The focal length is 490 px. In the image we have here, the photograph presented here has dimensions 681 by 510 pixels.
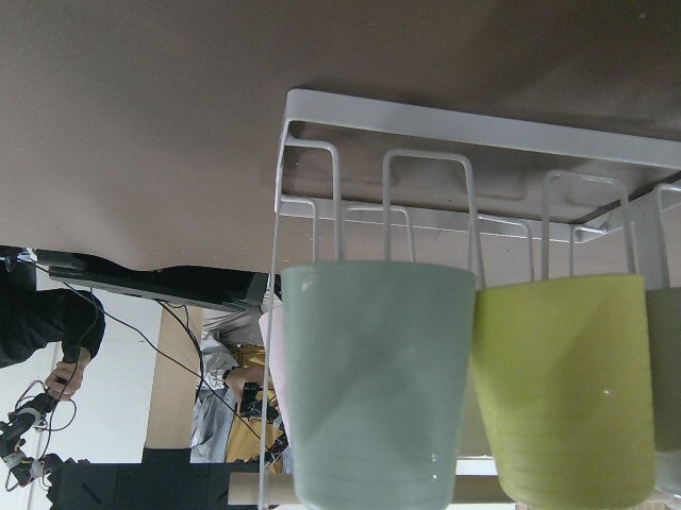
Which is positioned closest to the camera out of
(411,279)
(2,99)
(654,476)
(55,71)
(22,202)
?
(411,279)

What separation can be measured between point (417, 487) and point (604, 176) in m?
0.206

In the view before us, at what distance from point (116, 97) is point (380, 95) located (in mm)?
119

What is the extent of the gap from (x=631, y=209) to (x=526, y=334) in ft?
0.598

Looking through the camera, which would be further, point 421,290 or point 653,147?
point 653,147

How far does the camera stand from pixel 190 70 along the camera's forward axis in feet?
0.658

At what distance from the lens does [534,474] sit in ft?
0.592

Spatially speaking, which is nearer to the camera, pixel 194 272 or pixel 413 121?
pixel 413 121

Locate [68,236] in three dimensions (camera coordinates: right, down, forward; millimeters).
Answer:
(-259, -21, 471)

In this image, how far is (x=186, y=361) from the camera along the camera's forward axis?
3.726ft

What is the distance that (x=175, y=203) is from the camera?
36.2cm

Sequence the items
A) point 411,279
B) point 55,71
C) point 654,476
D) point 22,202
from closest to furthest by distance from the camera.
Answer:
point 411,279 < point 654,476 < point 55,71 < point 22,202

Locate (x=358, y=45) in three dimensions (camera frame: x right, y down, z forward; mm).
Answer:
(6, -77, 180)

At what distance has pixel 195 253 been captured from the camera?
20.29 inches

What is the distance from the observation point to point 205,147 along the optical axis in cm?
26.9

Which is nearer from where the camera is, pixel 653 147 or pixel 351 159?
pixel 653 147

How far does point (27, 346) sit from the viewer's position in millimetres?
1468

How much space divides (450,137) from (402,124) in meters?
0.022

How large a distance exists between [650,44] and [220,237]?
0.358 metres

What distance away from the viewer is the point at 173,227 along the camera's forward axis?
0.425 metres

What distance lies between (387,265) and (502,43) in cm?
9.0

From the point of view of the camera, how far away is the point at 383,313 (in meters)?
0.160

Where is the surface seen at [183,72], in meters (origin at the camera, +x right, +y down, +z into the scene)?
(-0.064, -0.076, 0.202)
